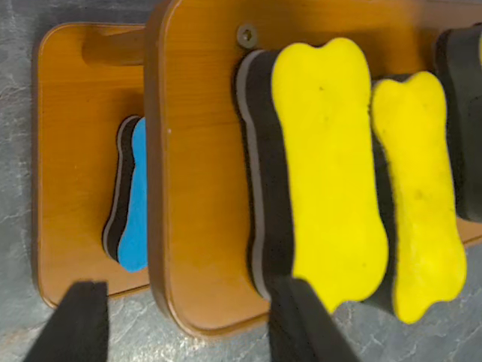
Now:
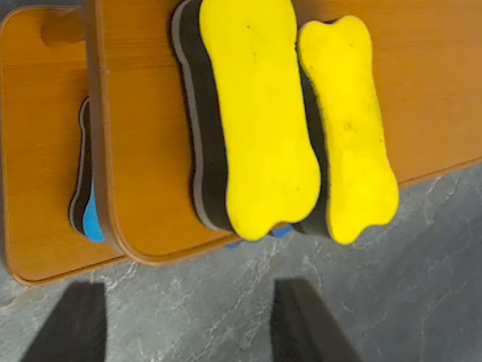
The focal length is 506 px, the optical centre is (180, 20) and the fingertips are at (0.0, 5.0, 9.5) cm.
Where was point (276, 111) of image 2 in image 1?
[346, 181]
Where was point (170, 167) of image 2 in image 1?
[228, 233]
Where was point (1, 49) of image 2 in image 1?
[41, 67]
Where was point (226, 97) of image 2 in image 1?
[295, 167]
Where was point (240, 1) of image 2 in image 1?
[313, 60]
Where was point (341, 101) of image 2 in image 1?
[412, 168]
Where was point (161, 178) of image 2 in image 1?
[218, 245]
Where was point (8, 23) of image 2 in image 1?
[49, 40]
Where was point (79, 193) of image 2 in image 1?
[114, 217]
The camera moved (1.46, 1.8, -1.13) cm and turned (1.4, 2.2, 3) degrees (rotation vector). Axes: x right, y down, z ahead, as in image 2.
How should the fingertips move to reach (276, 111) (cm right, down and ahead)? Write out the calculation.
Match in image 1: (346, 181)
Lens distortion: small
With the camera's turn undone = (346, 181) rotated by (-1.4, -2.2, -3) degrees = (334, 184)
Shift in y = 184 − 111 = 73 px
Pixels from centre = 184 − 20 = 164 px
Depth = (focal length × move down − pixels from centre × move ahead) / shift = (506 × 1.8 − 164 × (-1.13)) / 73 = (910.8 − (-185.32)) / 73 = 1096.12 / 73 = 15.0 cm
Right of the camera ≈ 2.9 cm
Down from the camera ≈ 2.5 cm
Offset = (right, down, depth) − fingertips = (2.9, 2.5, 15.0) − (0.0, 5.0, 9.5) = (2.9, -2.5, 5.5) cm
Is that point where the fingertips would close? no
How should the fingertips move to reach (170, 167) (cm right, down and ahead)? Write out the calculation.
Match in image 1: (228, 233)
Lens distortion: small
With the camera's turn undone = (228, 233) rotated by (-1.4, -2.2, -3) degrees = (220, 245)
Shift in y = 245 − 167 = 78 px
Pixels from centre = 245 − 20 = 225 px
Depth = (focal length × move down − pixels from centre × move ahead) / shift = (506 × 1.8 − 225 × (-1.13)) / 78 = (910.8 − (-254.25)) / 78 = 1165.05 / 78 = 14.9 cm
Right of the camera ≈ -0.3 cm
Down from the camera ≈ 4.0 cm
Offset = (right, down, depth) − fingertips = (-0.3, 4.0, 14.9) − (0.0, 5.0, 9.5) = (-0.3, -1.0, 5.4) cm
Is that point where the fingertips would close? no
